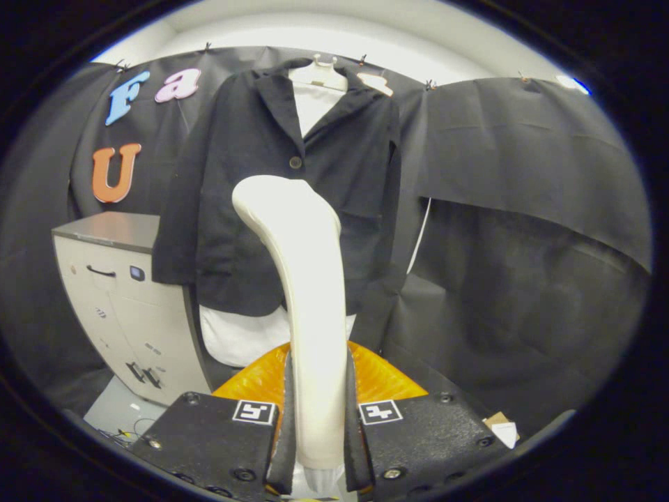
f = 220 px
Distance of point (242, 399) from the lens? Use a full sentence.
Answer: In camera coordinates, point (242, 399) has a depth of 6.9 cm.
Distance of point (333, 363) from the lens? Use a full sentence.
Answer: In camera coordinates, point (333, 363) has a depth of 10.5 cm.
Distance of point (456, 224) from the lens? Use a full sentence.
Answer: In camera coordinates, point (456, 224) has a depth of 83.3 cm.
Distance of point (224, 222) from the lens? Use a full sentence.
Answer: In camera coordinates, point (224, 222) has a depth of 35.0 cm.
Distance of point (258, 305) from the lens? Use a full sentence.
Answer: In camera coordinates, point (258, 305) has a depth of 39.2 cm.
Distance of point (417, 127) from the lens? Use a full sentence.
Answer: In camera coordinates, point (417, 127) has a depth of 91.4 cm.
